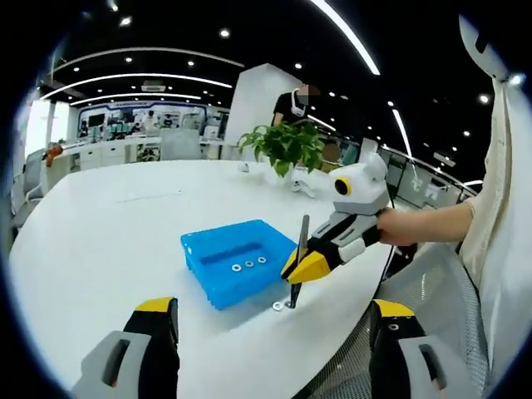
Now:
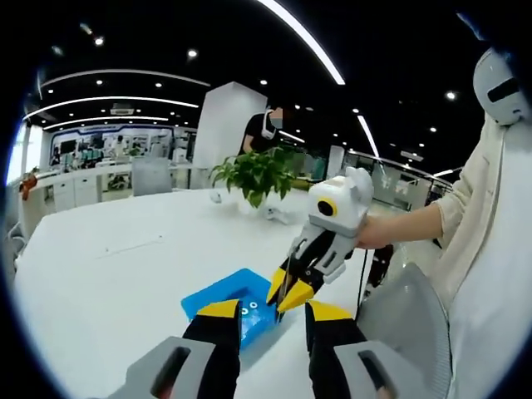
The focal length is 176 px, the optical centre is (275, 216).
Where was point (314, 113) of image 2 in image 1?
[349, 102]
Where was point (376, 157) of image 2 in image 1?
[409, 156]
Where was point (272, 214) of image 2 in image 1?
[298, 186]
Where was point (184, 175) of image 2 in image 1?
[215, 151]
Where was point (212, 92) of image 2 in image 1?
[245, 73]
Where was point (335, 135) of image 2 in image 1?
[369, 127]
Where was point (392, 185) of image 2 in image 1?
[423, 188]
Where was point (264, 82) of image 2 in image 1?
[299, 66]
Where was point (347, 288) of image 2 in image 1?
[367, 264]
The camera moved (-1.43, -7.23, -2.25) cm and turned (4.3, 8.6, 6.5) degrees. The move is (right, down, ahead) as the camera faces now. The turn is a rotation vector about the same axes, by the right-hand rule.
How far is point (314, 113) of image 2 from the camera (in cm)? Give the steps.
In image 1: (349, 102)
Lens distortion: too large to triangulate
Depth ≈ 394.5 cm
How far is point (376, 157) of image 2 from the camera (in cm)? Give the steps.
In image 1: (409, 156)
Lens distortion: too large to triangulate
Depth ≈ 472.6 cm
